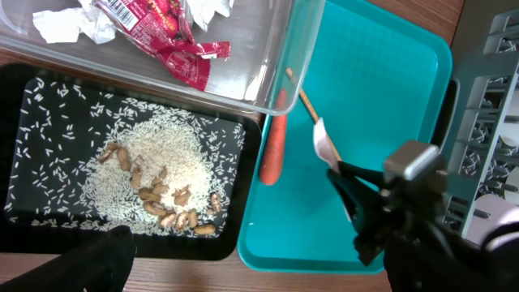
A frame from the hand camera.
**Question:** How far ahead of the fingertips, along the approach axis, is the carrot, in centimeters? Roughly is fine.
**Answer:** around 23 centimeters

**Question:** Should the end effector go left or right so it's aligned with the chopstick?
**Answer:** right

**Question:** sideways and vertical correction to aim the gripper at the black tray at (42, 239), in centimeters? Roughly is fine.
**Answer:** left: 25 centimeters / down: 15 centimeters

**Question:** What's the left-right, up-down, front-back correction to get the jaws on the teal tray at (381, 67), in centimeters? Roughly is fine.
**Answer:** right: 19 centimeters / up: 0 centimeters / forward: 35 centimeters

